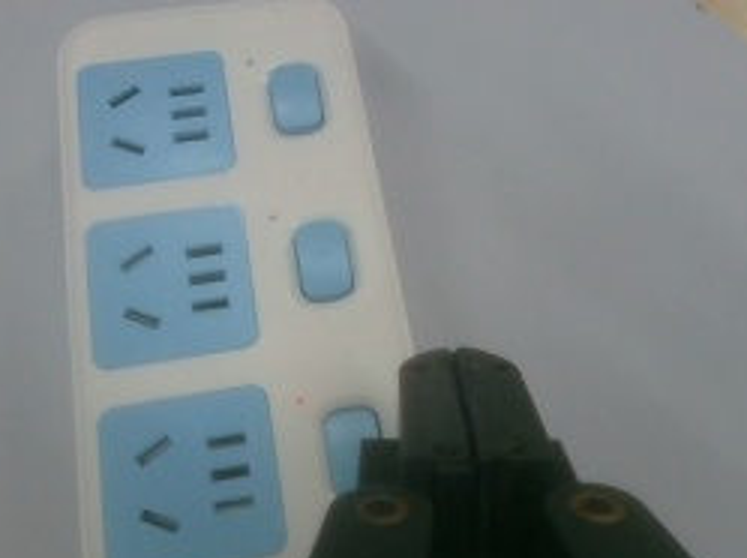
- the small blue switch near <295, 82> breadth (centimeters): 1
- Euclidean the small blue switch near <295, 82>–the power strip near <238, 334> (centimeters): 6
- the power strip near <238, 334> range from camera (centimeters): 14
